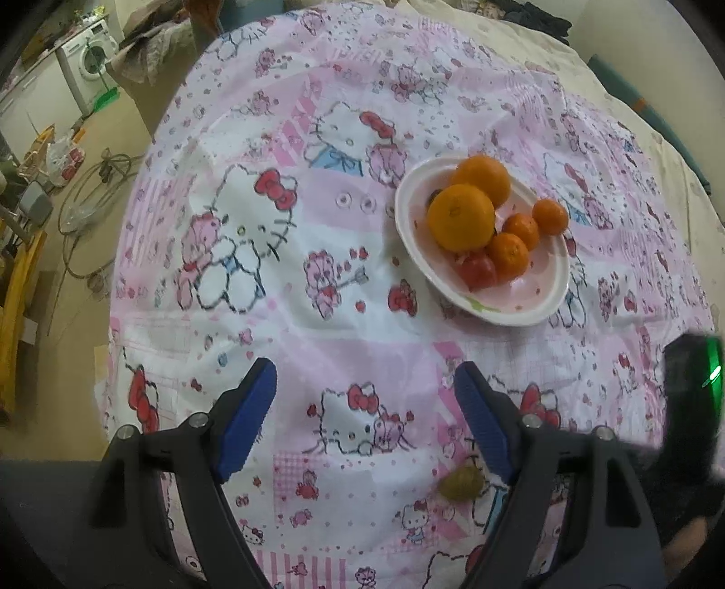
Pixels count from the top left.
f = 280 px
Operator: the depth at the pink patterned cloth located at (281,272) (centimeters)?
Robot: 20
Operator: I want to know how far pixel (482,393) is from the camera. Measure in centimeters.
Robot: 9
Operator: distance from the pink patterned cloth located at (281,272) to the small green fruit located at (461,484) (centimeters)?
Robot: 21
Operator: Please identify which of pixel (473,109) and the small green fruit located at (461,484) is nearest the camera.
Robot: small green fruit located at (461,484)
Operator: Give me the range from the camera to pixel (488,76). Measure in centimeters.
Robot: 35
